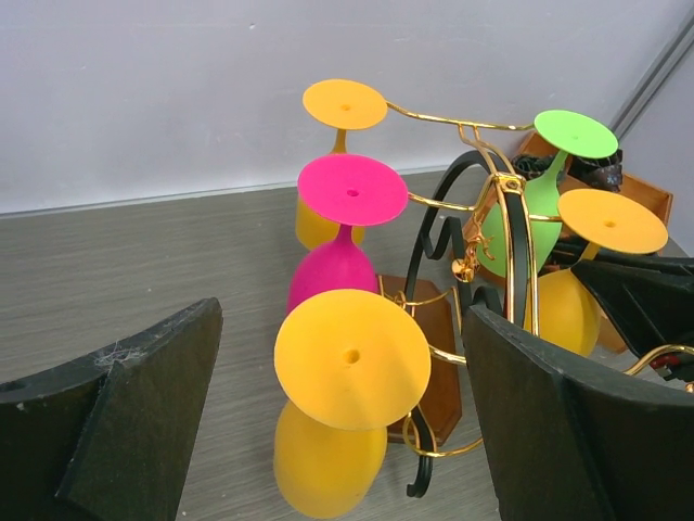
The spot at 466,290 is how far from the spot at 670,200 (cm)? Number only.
59.8
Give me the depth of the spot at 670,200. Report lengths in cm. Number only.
70.4
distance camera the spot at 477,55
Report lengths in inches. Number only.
24.6
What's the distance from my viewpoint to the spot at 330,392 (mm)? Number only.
189
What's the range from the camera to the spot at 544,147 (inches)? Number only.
30.4
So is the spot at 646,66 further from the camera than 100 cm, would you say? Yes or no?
No.
